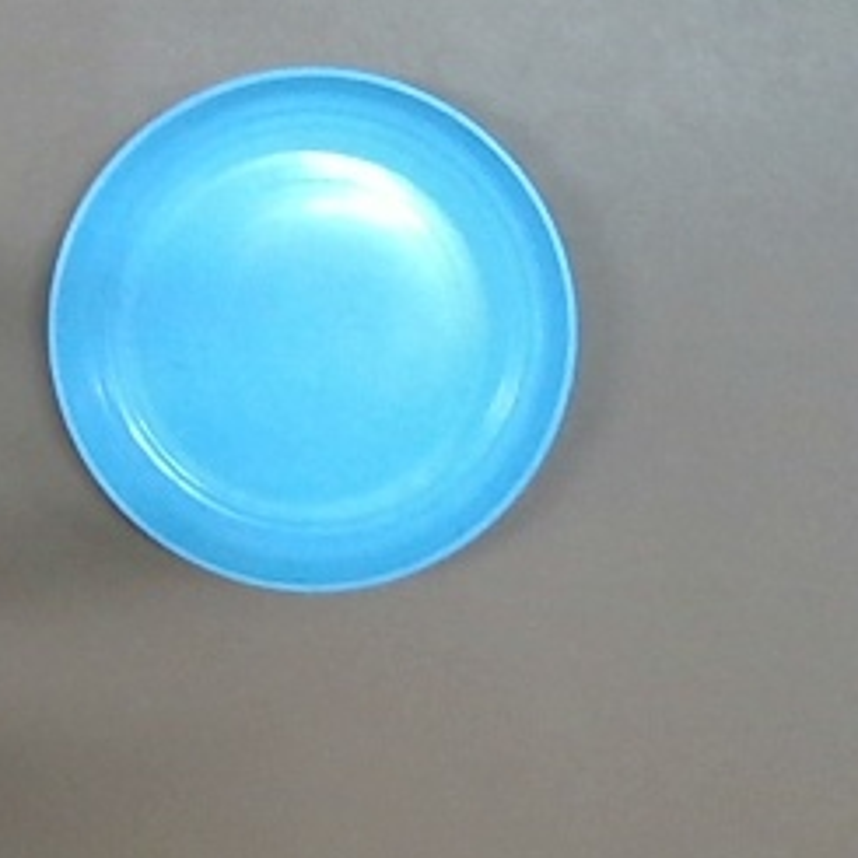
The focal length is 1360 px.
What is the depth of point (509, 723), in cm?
56.4
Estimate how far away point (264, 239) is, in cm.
52.0
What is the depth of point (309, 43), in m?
0.508
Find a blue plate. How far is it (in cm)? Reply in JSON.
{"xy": [313, 288], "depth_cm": 52.3}
